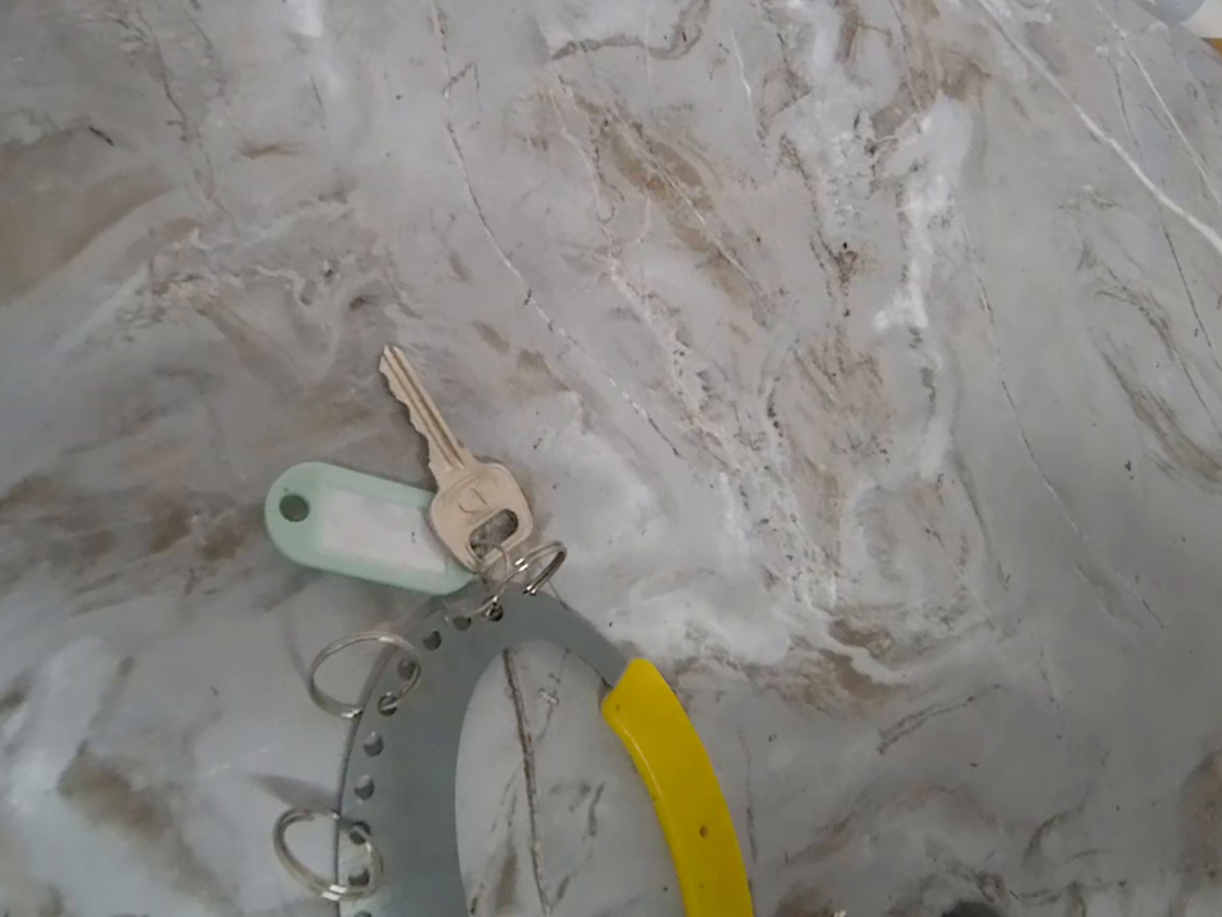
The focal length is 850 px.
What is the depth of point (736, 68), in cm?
27.1
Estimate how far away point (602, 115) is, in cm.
24.4
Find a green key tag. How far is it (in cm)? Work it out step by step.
Position in the image: (346, 522)
Opposite edges: (266, 501), (443, 548)
Size in the image = √((443 - 266)² + (548 - 501)²) = 183 px
True size ≈ 4.0 cm
Depth = focal length · true size / size in the image = 850 · 4.0 / 183 = 18.6 cm
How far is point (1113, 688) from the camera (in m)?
0.285
